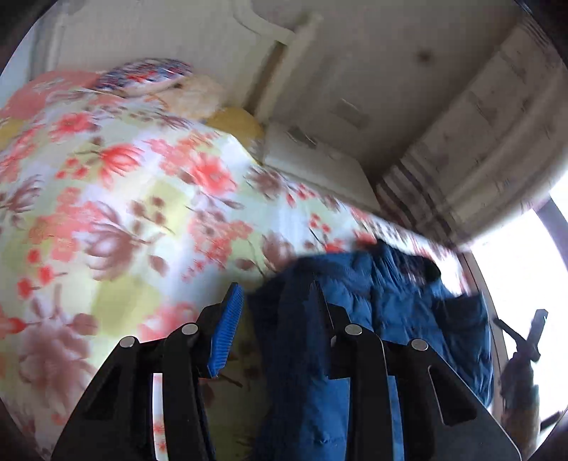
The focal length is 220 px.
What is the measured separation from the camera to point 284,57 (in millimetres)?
679

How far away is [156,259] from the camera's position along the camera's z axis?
0.178m

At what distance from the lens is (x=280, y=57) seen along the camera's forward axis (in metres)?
0.688

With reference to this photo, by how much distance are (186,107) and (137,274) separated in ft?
2.076

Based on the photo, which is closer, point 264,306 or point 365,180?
point 264,306

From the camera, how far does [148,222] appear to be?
183 mm

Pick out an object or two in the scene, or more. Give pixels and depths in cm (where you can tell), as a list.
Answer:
- floral sheet [124, 212]: 16.4 cm
- jacket [408, 301]

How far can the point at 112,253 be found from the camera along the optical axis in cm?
14.2

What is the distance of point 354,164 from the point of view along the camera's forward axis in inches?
40.81

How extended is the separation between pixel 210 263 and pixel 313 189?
252 millimetres

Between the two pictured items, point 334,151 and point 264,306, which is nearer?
point 264,306

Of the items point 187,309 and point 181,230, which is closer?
point 187,309

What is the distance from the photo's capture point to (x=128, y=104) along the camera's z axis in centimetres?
22.7

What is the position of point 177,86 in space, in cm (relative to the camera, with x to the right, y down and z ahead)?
(-38.1, -52.2, 57.3)

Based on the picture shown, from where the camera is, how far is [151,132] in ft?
0.734

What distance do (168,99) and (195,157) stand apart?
0.482 metres

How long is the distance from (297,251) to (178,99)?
64.1 cm

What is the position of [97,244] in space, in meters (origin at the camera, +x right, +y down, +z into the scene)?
(-0.157, 0.008, 0.133)
